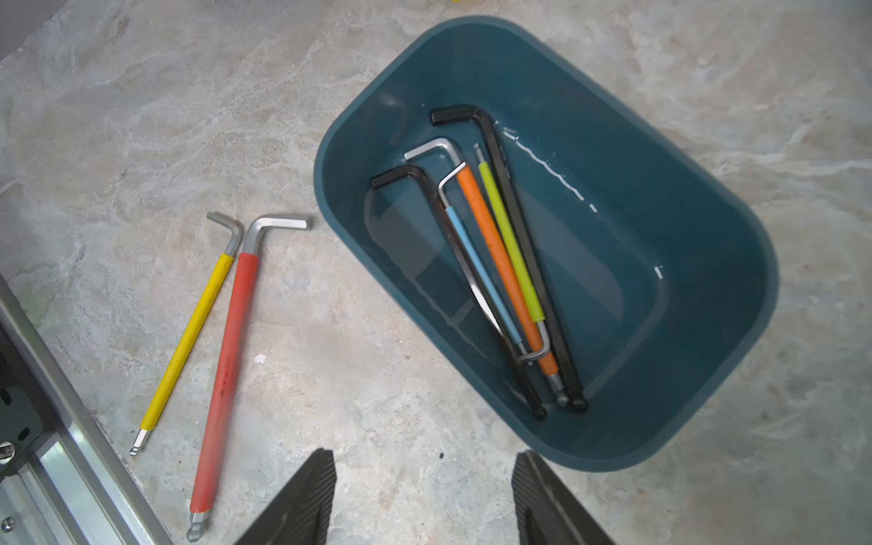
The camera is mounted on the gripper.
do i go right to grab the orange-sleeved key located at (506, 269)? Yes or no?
yes
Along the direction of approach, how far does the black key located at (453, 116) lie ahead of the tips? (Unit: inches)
8.5
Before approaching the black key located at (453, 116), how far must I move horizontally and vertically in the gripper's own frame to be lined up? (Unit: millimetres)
right by 21; up by 92
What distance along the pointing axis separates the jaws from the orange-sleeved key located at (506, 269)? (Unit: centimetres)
14.4
